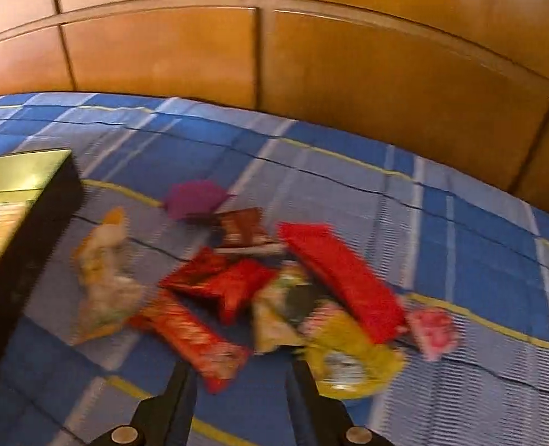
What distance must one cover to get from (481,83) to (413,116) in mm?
106

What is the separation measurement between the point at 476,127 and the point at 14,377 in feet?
1.78

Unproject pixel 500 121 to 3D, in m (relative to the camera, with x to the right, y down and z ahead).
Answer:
(0.289, -0.141, 0.357)

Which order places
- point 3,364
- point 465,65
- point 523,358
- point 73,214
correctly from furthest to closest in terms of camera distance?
point 465,65 → point 73,214 → point 523,358 → point 3,364

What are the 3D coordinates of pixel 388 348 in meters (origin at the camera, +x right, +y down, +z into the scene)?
(0.076, 0.079, 0.205)

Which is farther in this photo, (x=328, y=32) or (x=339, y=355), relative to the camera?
(x=328, y=32)

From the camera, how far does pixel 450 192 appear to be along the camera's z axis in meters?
0.36

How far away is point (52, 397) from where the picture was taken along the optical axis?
16.7 centimetres

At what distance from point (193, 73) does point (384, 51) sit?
27.2 cm

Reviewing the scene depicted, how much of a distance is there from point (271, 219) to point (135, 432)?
9.62 inches

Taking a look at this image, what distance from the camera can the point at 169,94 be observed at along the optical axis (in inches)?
19.96

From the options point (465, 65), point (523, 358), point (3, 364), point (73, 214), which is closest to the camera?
point (3, 364)

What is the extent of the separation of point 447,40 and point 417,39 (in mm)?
36

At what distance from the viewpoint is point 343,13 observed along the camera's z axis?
0.35 meters

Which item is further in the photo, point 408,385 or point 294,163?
point 294,163

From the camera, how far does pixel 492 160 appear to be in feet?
1.29

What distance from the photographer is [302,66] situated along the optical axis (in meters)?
0.42

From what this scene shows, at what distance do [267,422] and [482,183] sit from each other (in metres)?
0.39

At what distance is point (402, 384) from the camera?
0.666 feet

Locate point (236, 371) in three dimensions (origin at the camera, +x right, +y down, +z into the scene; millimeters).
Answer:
(-24, 93, 201)

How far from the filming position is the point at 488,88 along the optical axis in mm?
340

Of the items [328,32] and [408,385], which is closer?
[408,385]

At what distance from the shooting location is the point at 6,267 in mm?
190
